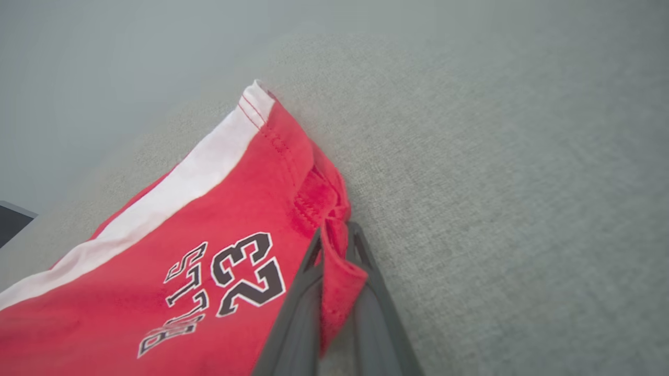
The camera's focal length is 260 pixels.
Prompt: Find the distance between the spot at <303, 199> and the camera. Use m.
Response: around 0.113 m

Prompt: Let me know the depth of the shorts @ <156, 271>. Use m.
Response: around 0.129 m

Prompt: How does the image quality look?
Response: Hazy and slightly blurry

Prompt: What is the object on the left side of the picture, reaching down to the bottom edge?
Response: A piece of sports clothing

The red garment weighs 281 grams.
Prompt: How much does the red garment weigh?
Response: The red garment weighs 281 grams.

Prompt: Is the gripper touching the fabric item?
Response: Yes, the gripper's fingers are holding a corner of the fabric.

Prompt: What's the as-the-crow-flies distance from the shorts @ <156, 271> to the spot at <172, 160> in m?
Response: around 0.115 m

